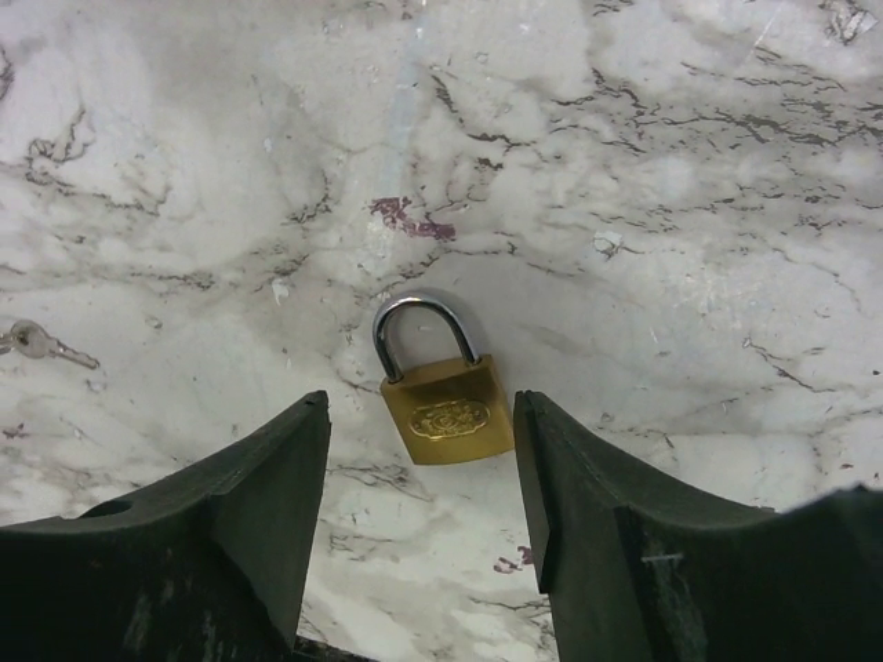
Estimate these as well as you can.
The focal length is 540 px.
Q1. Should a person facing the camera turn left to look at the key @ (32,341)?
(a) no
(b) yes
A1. a

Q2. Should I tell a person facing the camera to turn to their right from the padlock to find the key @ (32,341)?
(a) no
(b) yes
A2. b

